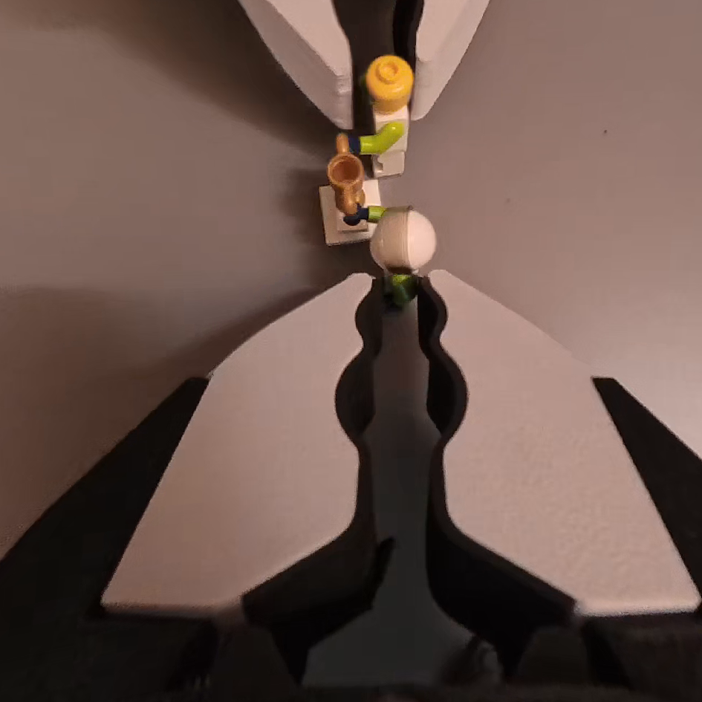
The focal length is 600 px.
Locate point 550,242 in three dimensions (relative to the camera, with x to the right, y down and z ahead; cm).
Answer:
(5.5, -3.0, 15.8)

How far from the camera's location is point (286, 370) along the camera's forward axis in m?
0.099

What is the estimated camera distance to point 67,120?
0.563 feet

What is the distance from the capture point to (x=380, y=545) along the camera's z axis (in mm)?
157

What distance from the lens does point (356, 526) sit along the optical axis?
0.073 metres

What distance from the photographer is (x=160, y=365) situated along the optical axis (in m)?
0.165

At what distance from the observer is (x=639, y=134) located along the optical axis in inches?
6.23

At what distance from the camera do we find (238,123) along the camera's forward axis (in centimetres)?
16.8

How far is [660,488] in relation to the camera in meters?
0.074

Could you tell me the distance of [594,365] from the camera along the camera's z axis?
0.155 metres
